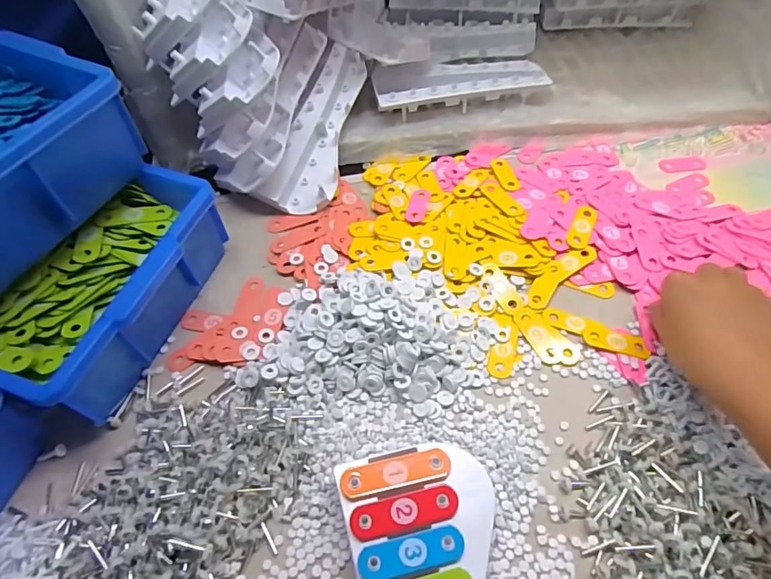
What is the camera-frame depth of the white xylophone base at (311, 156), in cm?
57.7
